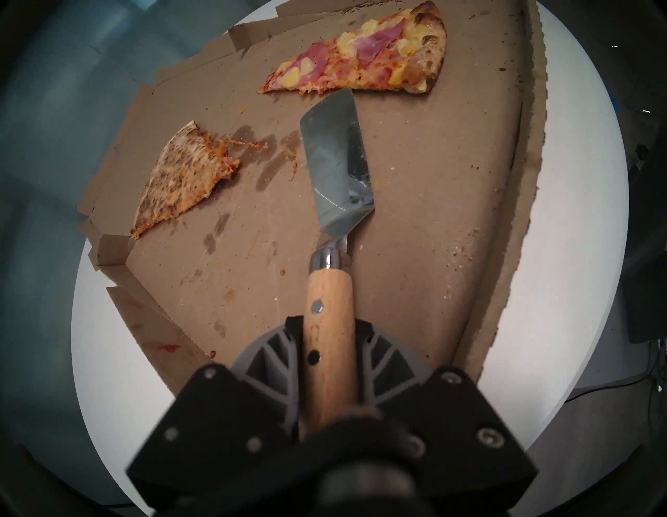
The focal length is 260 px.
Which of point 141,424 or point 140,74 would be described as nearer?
point 141,424

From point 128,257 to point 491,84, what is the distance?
440mm

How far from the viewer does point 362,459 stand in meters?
0.047

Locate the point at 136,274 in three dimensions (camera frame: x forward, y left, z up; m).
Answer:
(0.292, 0.247, -0.021)

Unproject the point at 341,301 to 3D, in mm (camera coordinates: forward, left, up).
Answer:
(112, -5, -20)

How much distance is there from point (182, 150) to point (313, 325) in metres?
0.316

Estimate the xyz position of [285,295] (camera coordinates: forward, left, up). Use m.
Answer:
(0.169, 0.031, -0.026)

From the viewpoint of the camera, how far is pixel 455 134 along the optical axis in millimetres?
147

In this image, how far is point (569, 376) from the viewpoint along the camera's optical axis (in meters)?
0.085

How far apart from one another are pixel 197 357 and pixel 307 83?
25.5 cm

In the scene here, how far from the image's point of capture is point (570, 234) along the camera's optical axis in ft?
0.334

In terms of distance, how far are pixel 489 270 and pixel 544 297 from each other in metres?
0.032

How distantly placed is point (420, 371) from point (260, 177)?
204mm

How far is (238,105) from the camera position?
0.302 meters

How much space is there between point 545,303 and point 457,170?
0.274 feet

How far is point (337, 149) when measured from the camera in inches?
6.81

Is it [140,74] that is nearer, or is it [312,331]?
[312,331]

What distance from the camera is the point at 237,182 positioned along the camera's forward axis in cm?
24.1

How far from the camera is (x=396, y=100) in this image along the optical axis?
17.8 centimetres

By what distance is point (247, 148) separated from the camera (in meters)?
0.251

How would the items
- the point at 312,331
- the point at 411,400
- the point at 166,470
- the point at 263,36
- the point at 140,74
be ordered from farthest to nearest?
the point at 140,74 → the point at 263,36 → the point at 312,331 → the point at 411,400 → the point at 166,470

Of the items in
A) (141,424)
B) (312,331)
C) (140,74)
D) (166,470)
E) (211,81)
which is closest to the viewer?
(166,470)

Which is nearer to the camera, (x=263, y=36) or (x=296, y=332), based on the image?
(x=296, y=332)
